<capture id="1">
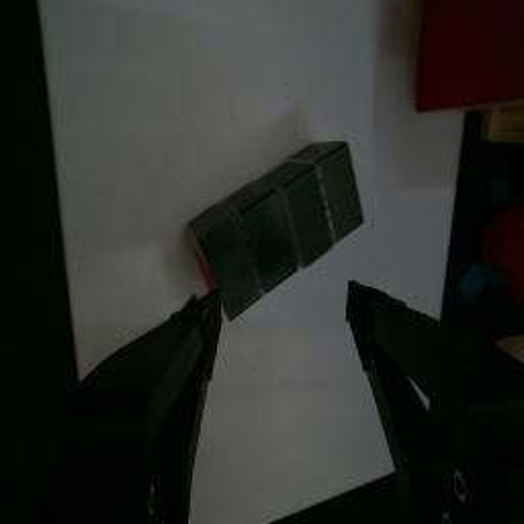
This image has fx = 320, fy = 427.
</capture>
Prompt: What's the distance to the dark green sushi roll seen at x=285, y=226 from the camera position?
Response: 18.6 cm

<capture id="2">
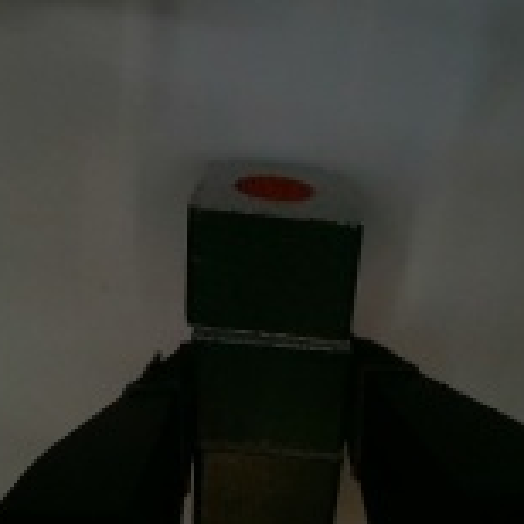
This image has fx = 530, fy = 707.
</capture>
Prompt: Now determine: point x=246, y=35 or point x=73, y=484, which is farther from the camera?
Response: Point x=246, y=35

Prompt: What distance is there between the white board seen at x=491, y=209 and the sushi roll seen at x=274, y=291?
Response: 6.4 cm

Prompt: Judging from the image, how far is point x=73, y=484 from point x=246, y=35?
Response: 9.1 cm

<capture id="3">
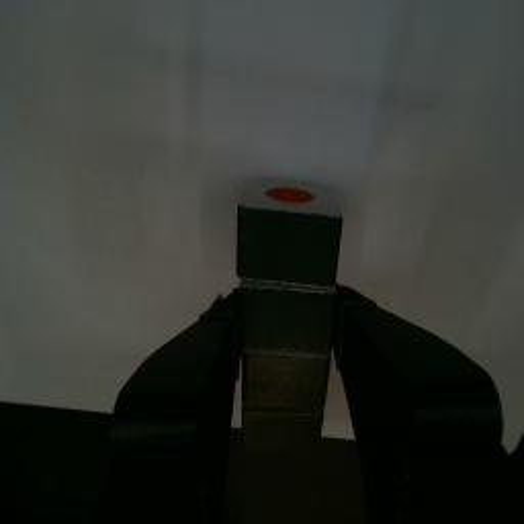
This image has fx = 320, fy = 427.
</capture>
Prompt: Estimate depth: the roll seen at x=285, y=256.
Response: 11.8 cm

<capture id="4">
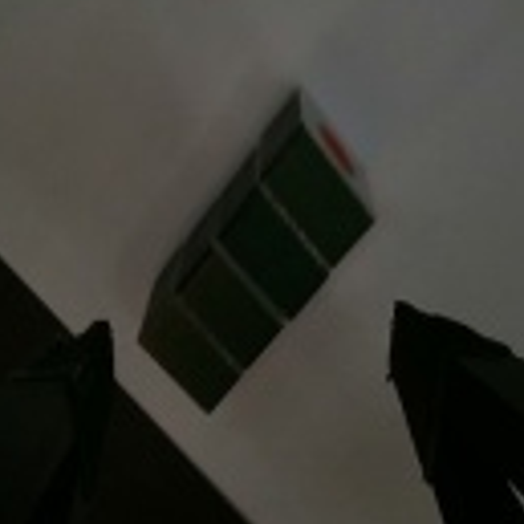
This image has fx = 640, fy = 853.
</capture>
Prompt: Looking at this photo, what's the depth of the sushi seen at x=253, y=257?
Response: 22.6 cm

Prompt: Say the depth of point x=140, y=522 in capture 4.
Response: 30.1 cm

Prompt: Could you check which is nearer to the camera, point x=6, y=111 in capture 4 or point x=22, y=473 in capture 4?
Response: Point x=22, y=473 in capture 4

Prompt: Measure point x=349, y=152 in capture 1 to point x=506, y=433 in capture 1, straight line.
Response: 14.4 cm

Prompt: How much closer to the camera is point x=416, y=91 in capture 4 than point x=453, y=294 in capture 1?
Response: 4.9 cm

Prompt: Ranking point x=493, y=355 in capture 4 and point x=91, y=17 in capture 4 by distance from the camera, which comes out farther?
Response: Point x=91, y=17 in capture 4

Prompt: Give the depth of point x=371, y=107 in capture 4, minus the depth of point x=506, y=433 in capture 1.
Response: 16.7 cm

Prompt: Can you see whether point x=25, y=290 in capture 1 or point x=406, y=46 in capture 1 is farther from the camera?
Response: Point x=406, y=46 in capture 1

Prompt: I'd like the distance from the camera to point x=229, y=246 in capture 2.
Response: 11.7 cm

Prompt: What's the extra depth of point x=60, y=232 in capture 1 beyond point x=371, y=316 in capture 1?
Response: 6.3 cm

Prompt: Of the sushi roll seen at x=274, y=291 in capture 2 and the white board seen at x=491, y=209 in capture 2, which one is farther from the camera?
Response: The white board

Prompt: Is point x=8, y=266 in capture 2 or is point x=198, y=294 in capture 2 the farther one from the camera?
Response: Point x=8, y=266 in capture 2

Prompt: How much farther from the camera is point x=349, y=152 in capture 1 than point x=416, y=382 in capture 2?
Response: 8.1 cm

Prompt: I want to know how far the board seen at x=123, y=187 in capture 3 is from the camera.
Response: 14.5 cm

